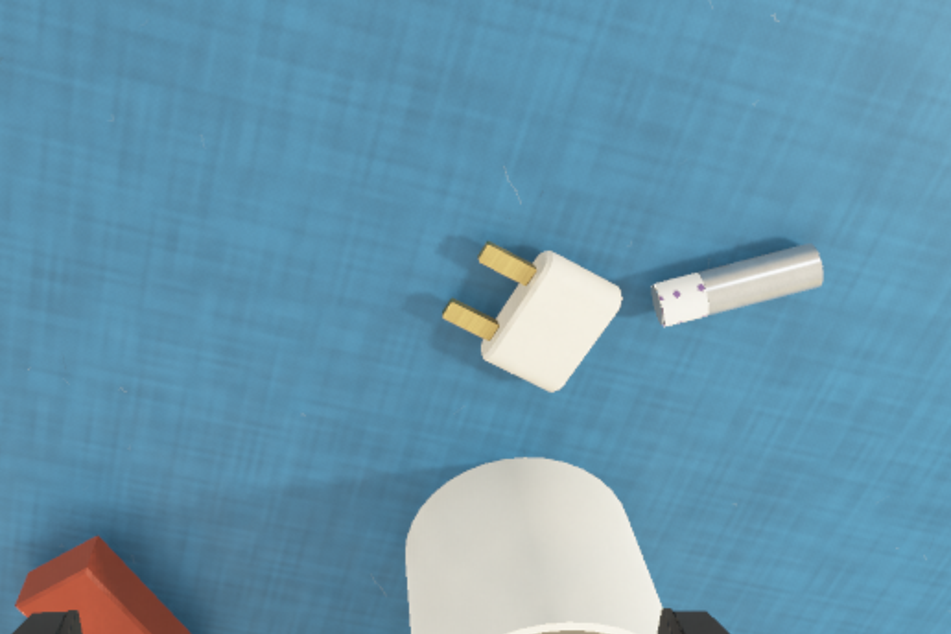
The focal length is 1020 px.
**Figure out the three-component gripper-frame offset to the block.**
It needs 0.093m to the left, 0.180m down and 0.211m forward.

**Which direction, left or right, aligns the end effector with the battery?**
Looks like right.

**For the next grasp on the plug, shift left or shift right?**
The plug? right.

